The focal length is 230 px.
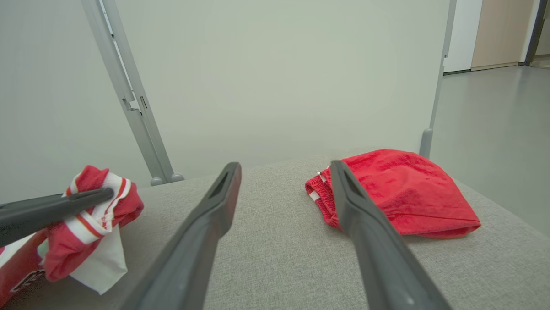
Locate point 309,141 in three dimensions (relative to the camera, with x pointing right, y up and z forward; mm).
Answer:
(118, 46, 779)

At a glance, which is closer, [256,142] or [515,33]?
[256,142]

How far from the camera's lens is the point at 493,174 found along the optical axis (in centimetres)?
116.7

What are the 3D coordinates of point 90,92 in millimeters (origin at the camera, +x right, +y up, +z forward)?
(-516, 173, 617)

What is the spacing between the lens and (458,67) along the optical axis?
3078 mm

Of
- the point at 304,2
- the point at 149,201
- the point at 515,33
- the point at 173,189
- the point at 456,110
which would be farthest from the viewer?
the point at 515,33

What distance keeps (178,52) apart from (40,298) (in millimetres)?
573

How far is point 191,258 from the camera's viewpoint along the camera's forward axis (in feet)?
0.211

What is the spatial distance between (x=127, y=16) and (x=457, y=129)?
2.166m

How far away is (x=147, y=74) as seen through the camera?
61.9 centimetres

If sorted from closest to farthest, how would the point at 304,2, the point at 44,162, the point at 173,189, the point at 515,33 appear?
the point at 173,189, the point at 304,2, the point at 44,162, the point at 515,33

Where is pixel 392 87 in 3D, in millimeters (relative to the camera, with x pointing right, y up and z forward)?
(391, 225, 743)

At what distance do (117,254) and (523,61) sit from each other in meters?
4.905

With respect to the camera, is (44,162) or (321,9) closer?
(321,9)

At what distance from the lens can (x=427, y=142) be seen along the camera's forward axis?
33.65 inches

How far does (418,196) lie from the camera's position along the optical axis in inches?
10.05

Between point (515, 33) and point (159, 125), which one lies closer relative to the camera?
point (159, 125)

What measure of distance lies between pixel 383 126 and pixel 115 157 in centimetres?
89.6

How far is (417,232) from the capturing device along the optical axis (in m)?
0.247

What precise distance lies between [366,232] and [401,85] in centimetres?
82.0

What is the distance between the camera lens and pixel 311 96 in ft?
2.341

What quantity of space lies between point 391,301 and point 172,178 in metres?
0.794

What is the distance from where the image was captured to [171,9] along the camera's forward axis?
22.18 inches
